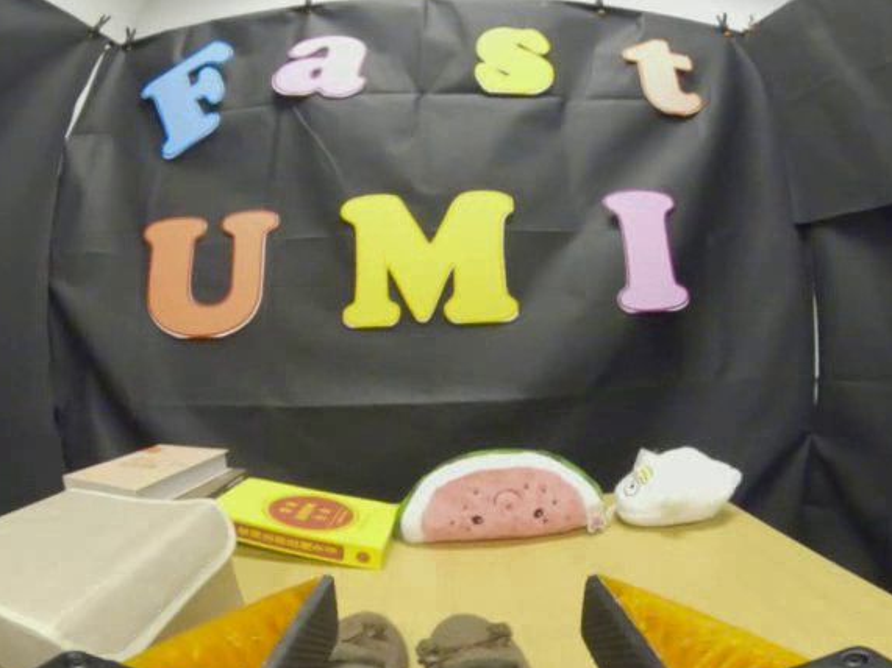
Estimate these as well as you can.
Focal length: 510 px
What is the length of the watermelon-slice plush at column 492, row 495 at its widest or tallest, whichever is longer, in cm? 28.3 centimetres.
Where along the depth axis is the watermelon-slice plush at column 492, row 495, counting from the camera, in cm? 68.0 centimetres.
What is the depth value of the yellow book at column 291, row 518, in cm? 63.0 centimetres.
